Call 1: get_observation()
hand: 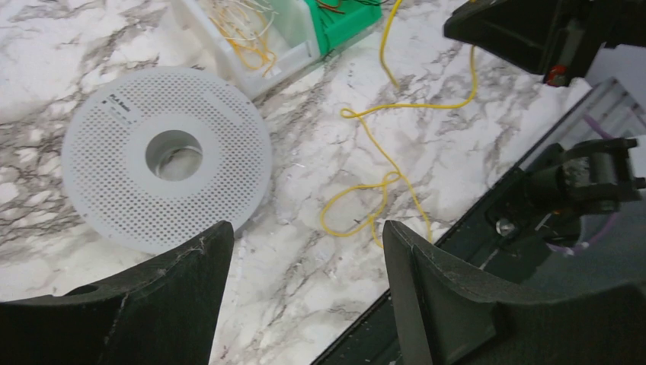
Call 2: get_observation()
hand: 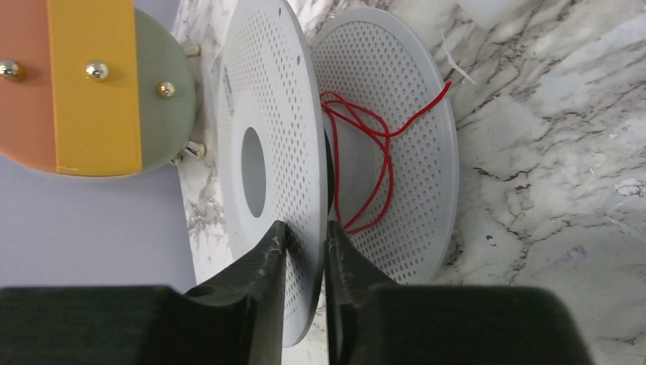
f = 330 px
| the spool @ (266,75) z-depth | 151 millimetres |
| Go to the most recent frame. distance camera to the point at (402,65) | 196 millimetres |
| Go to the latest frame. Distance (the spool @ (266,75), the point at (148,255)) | 541 millimetres |
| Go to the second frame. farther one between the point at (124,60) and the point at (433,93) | The point at (124,60) |
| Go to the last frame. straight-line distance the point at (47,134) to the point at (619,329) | 508 millimetres |
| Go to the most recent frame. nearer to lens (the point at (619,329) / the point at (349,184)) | The point at (619,329) |
